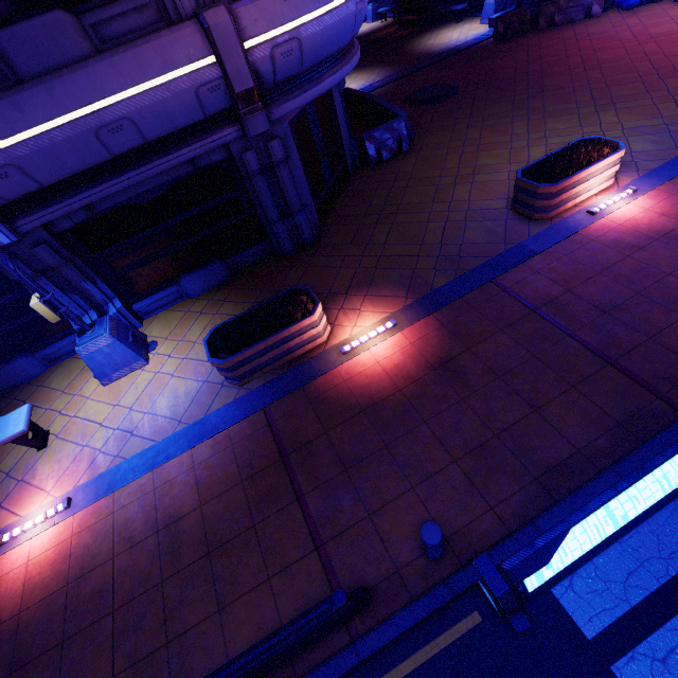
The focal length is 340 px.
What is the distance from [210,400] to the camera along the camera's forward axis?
254 inches

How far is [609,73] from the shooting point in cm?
1123

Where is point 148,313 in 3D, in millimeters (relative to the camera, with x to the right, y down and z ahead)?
(-4838, -660, 8625)

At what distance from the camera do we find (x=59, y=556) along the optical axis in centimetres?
522

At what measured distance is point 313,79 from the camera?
678 centimetres

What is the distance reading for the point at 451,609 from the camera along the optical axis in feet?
12.8

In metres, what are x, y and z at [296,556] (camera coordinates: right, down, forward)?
(-0.56, 2.86, 4.45)

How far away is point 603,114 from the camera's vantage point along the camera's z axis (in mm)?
9664

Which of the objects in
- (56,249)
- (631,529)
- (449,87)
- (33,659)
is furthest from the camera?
(449,87)

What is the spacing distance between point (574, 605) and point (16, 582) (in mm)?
7629

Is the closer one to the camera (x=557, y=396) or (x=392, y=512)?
(x=392, y=512)

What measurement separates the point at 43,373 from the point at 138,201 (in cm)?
488

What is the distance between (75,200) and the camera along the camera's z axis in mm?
5973

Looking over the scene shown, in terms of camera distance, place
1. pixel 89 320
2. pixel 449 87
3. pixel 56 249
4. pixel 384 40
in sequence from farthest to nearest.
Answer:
pixel 384 40 > pixel 449 87 > pixel 89 320 > pixel 56 249

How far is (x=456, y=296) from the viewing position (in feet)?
21.8

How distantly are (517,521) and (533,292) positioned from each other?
158 inches

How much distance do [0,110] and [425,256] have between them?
743cm

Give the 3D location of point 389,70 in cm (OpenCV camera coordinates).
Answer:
(261, -1391, 1756)

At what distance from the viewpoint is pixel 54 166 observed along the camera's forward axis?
5.39m

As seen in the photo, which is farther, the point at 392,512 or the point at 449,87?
the point at 449,87

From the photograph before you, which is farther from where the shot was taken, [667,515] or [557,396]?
[557,396]

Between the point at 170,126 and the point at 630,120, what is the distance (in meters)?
11.5

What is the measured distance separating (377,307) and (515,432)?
133 inches
